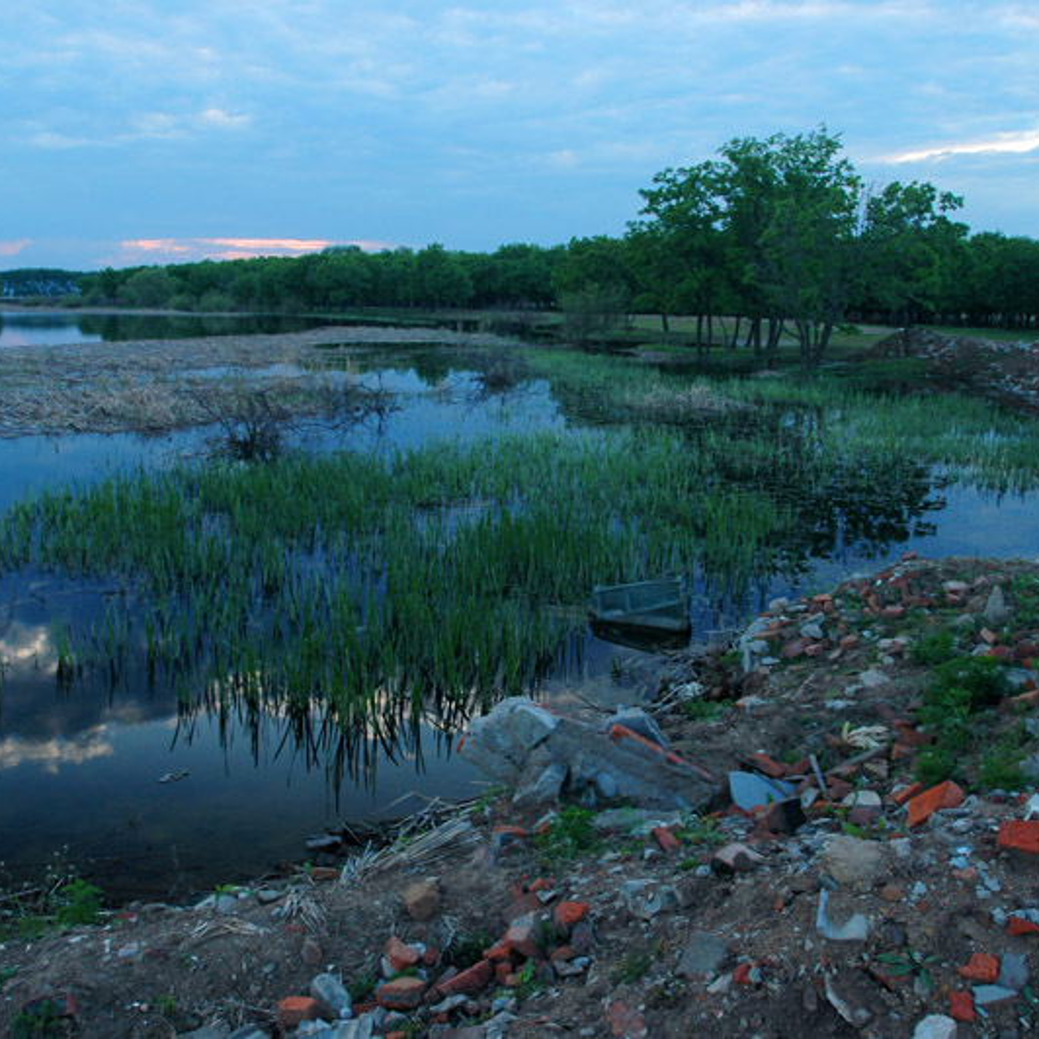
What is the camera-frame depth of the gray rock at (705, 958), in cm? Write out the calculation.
Edge pixels: (713, 932), (691, 980)
Actual span across the line of sight ≈ 22.0 cm
Apparent span = sqrt((713 - 691)^2 + (980 - 932)^2) = 53 px
Focal length ≈ 870 px
Depth = focal length * actual span / apparent span = 870 * 22.0 / 53 = 361.1 cm
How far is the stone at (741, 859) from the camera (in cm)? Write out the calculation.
Edge pixels: (717, 851), (761, 864)
Actual span across the line of sight ≈ 23.3 cm
Apparent span = sqrt((761 - 717)^2 + (864 - 851)^2) = 46 px
Depth = focal length * actual span / apparent span = 870 * 23.3 / 46 = 440.7 cm
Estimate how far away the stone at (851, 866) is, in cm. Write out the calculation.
Edge pixels: (819, 863), (891, 863)
Actual span across the line of sight ≈ 31.7 cm
Apparent span = 891 - 819 = 72 px
Depth = focal length * actual span / apparent span = 870 * 31.7 / 72 = 383.0 cm
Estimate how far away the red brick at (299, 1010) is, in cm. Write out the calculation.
Edge pixels: (276, 1024), (320, 1005)
Actual span across the line of sight ≈ 21.7 cm
Apparent span = sqrt((320 - 276)^2 + (1024 - 1005)^2) = 48 px
Depth = focal length * actual span / apparent span = 870 * 21.7 / 48 = 393.3 cm
